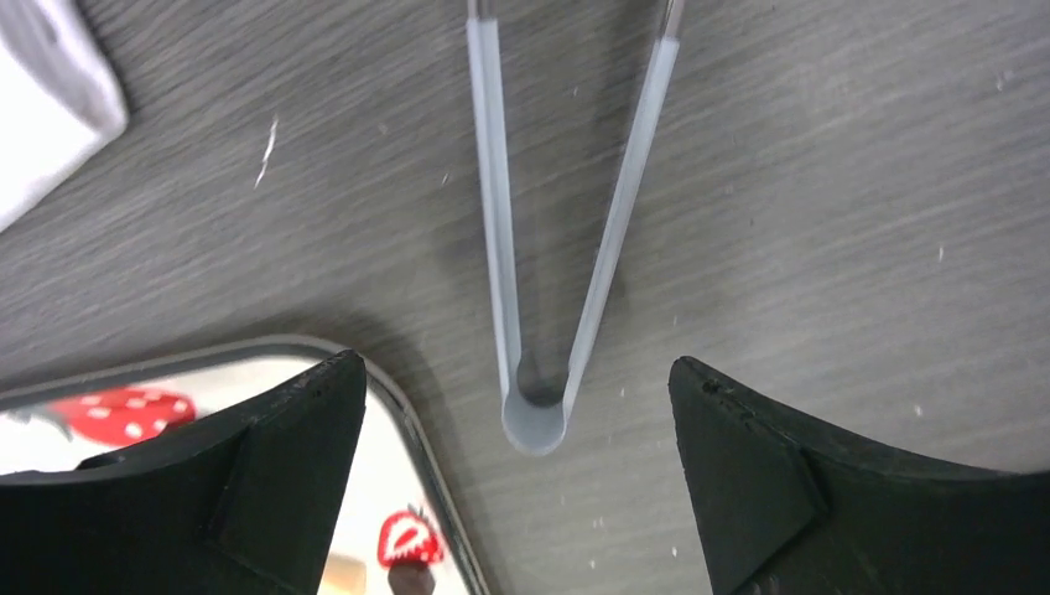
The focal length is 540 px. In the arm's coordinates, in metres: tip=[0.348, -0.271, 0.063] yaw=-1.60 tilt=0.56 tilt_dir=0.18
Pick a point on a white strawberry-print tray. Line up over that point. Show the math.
White strawberry-print tray: at (60, 430)
Spot straight below the gripper: (532, 316)
Gap right in the image: about -0.210 m
Gap up in the image: about -0.066 m
Image right, in the arm's axes = (cos(yaw), sin(yaw)) = (cos(-1.60), sin(-1.60)) = (-0.029, -1.000)
Image up, in the arm's axes = (-sin(yaw), cos(yaw)) = (1.000, -0.029)
Move = gap right * image right + gap up * image up = -0.210 * (-0.029, -1.000) + (-0.066) * (1.000, -0.029) = (-0.060, 0.212) m
Target = tip + move = (0.348, -0.271) + (-0.060, 0.212) = (0.288, -0.059) m
Distance to move = sqrt((-0.060)^2 + 0.212^2) = 0.220 m
Lined up to begin with (within 0.02 m)? 0.220 >= 0.02, so no
